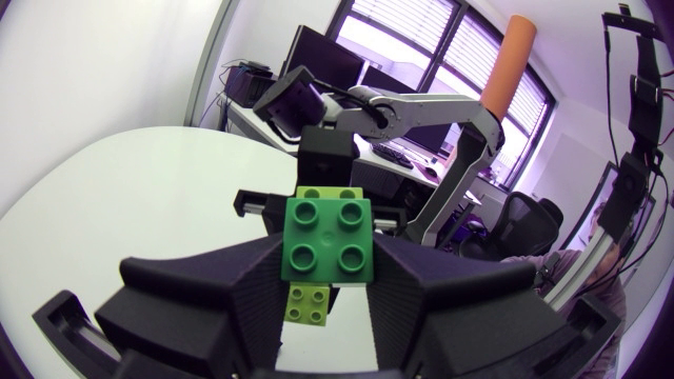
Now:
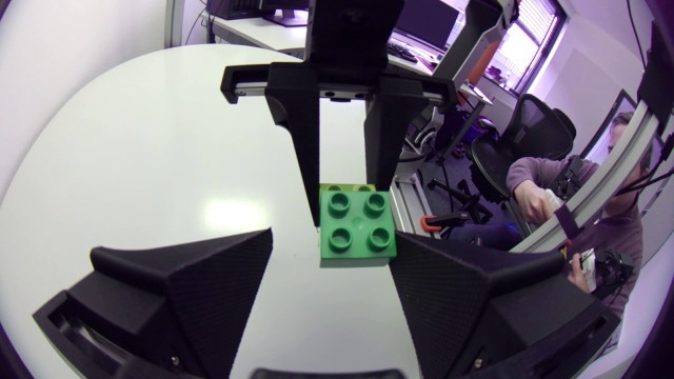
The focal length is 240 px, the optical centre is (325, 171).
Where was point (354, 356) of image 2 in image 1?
out of view
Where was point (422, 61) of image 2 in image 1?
[418, 166]
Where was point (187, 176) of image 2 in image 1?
hidden
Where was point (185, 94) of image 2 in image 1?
[204, 184]
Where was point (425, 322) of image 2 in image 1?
on the gripper
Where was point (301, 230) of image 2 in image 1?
[308, 331]
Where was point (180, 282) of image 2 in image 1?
on the gripper
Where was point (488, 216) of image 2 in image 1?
hidden
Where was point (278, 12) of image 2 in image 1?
hidden
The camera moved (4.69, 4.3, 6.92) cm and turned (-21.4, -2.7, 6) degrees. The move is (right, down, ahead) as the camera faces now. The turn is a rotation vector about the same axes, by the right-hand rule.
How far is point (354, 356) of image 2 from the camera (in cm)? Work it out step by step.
Same point in image 1: out of view, so can't triangulate
Estimated depth ≈ 24.1 cm
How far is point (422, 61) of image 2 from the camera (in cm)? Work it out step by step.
Same point in image 1: (418, 166)
Lens distortion: too large to triangulate
Estimated depth ≈ 141.9 cm
